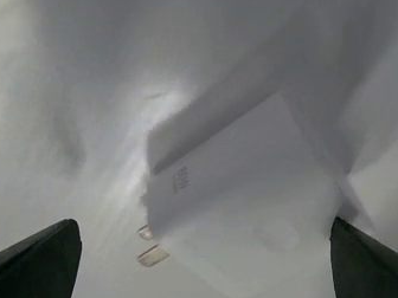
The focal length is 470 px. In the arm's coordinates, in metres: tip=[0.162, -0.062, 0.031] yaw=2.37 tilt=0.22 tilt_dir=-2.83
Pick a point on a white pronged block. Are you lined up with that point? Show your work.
White pronged block: pixel (232, 194)
Going straight down, the gripper lands at: (202, 232)
Offset right in the image ≈ 0.009 m
Offset up in the image ≈ 0.018 m
Image right, in the arm's axes = (cos(yaw), sin(yaw)) = (cos(2.37), sin(2.37)) = (-0.717, 0.697)
Image up, in the arm's axes = (-sin(yaw), cos(yaw)) = (-0.697, -0.717)
Move = offset right × image right + offset up × image up = 0.009 × (-0.717, 0.697) + 0.018 × (-0.697, -0.717) = (-0.019, -0.007) m
Goal = tip + move = (0.162, -0.062) + (-0.019, -0.007) = (0.143, -0.069) m
Length of the move = √((-0.019)² + (-0.007)²) = 0.02025 m
Lined up (within 0.02 m)? 0.02025 ≥ 0.02, so no
